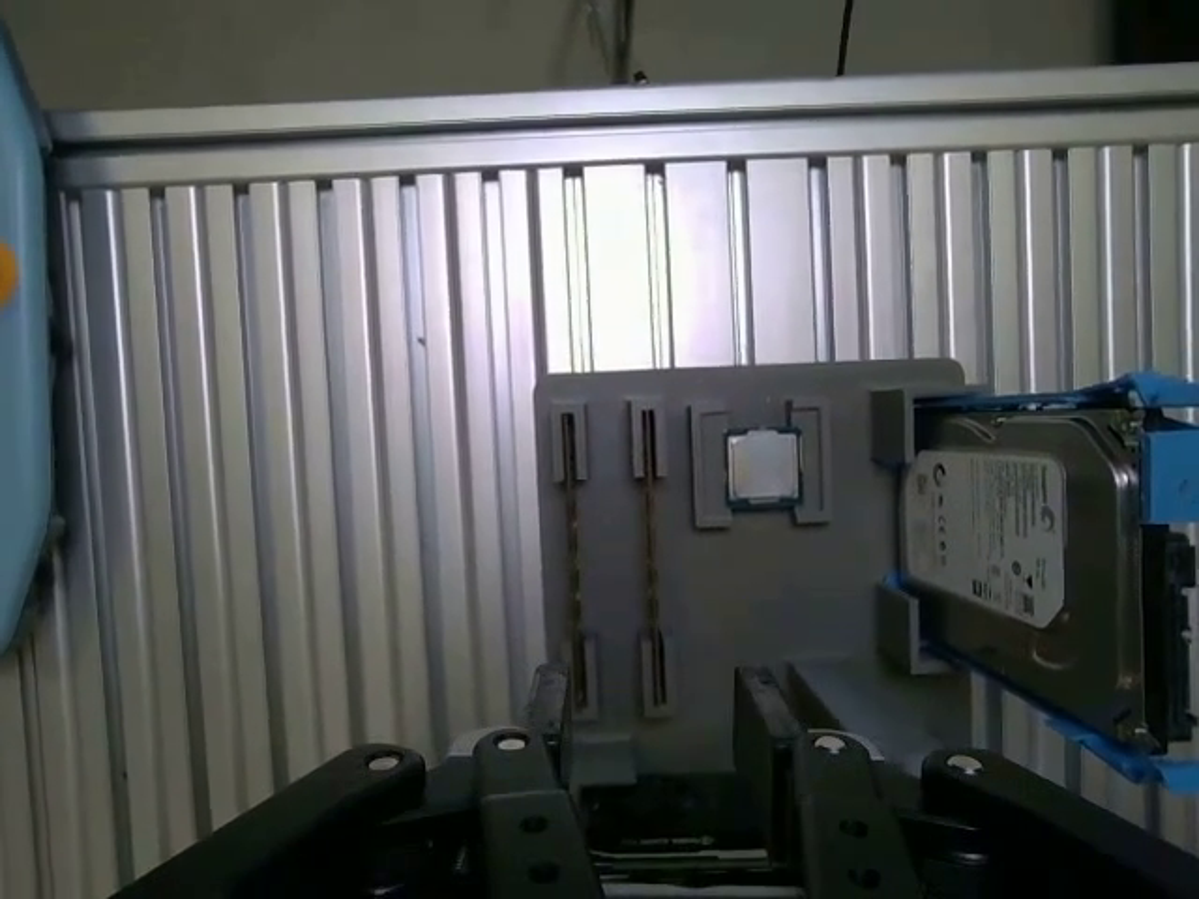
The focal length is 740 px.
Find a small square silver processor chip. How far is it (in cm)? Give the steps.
Position in the image: (763, 454)
Edges: (764, 429), (764, 504)
Size in the image = 504 - 429 = 75 px
Real size ≈ 3.5 cm
Depth = focal length * real size / size in the image = 740 * 3.5 / 75 = 34.5 cm
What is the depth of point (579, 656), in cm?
34.4
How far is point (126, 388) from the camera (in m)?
0.354
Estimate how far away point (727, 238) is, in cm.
35.7
